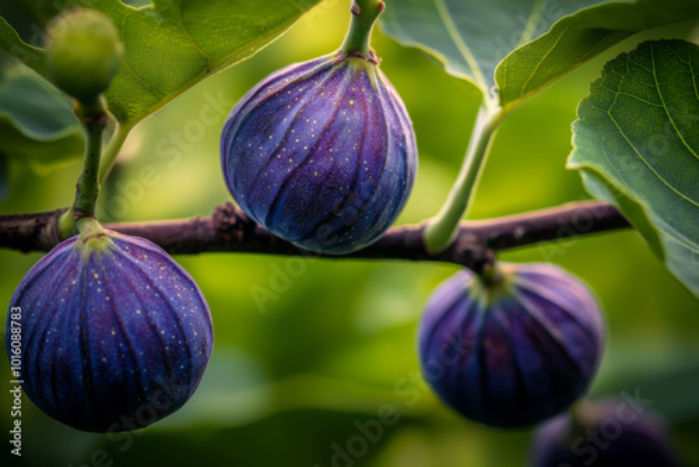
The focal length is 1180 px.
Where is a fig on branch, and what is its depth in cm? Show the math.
Position in the image: (322, 153)
Edge pixels: (301, 246), (346, 52)
Size in pixels = sqrt((346 - 301)^2 + (246 - 52)^2) = 199 px
Actual size ≈ 5.4 cm
Depth = focal length * actual size / size in pixels = 1180 * 5.4 / 199 = 32.0 cm
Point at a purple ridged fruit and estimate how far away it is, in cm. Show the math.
Position in the image: (109, 333)
Edge pixels: (21, 283), (197, 383)
Size in pixels = sqrt((197 - 21)^2 + (383 - 283)^2) = 202 px
Actual size ≈ 5.2 cm
Depth = focal length * actual size / size in pixels = 1180 * 5.2 / 202 = 30.4 cm
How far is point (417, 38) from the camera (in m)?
0.432
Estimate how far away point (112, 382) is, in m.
0.300
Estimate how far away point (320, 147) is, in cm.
31.2
